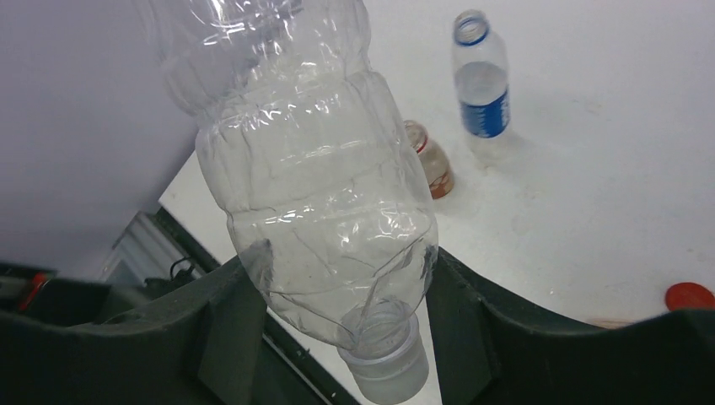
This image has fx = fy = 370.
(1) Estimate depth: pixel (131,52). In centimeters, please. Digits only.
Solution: 58.8
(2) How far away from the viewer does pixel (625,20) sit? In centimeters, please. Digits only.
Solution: 50.2
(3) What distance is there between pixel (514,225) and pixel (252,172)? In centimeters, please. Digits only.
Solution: 43.9
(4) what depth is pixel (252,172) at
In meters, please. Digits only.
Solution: 0.101
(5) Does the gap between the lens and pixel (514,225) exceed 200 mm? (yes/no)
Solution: yes
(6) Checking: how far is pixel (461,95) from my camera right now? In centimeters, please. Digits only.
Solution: 39.3
